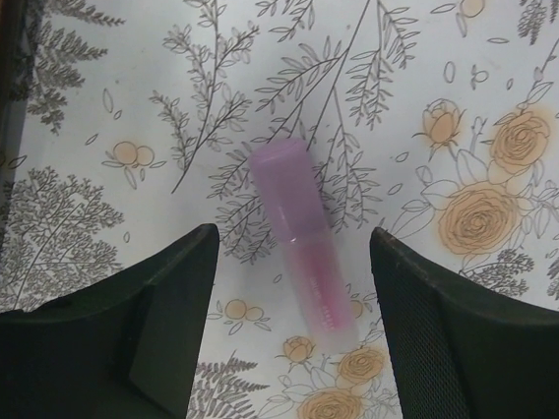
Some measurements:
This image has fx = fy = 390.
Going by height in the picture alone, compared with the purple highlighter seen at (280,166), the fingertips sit lower.
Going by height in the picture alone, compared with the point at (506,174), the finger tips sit lower.
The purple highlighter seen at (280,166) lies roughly 1 inch from the fingertips.
